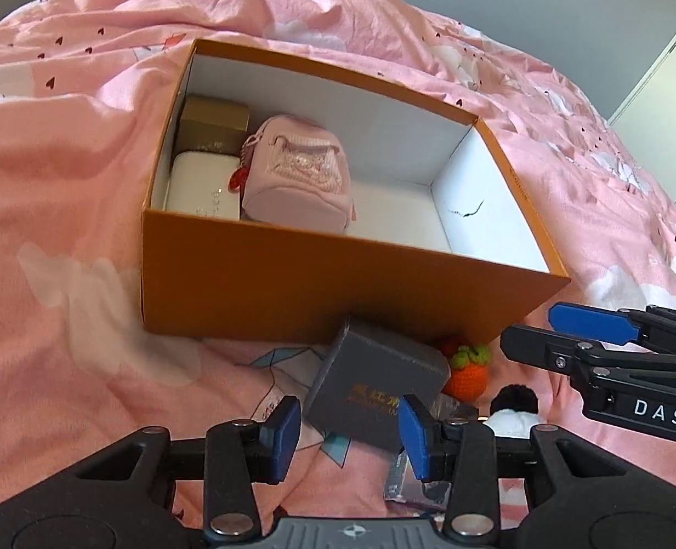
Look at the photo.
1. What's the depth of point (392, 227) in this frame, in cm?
41.7 centimetres
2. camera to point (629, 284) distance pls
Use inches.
14.0 inches
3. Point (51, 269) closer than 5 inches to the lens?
no
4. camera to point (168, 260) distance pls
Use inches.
7.9 inches
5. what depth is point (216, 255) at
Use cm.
20.4 centimetres
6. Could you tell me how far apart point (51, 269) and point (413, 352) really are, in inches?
9.5 inches
